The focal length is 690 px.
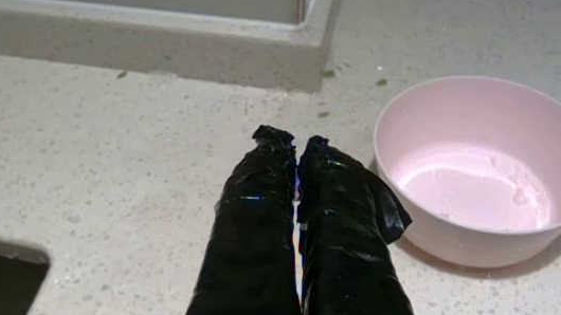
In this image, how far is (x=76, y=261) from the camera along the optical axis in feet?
1.303

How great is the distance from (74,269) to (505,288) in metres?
0.243

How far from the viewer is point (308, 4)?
487 mm

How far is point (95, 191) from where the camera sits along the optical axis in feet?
1.424

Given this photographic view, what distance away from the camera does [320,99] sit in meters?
0.496

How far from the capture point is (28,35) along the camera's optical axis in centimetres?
51.0

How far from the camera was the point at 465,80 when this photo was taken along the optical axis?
43.9cm

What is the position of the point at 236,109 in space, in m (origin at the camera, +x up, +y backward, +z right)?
(0.032, -0.487, -0.032)

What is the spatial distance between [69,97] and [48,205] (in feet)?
0.328

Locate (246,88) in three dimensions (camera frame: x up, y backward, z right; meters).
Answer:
(0.048, -0.503, -0.026)

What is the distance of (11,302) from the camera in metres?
0.451

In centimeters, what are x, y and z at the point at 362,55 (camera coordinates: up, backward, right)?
(7.4, -53.4, 5.9)

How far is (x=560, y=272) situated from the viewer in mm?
401

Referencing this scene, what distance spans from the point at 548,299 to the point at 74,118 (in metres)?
0.320

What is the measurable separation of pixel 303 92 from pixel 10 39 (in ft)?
0.728

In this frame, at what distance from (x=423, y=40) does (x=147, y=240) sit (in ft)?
0.888

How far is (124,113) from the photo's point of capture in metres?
0.482

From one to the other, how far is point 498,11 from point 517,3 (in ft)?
0.064
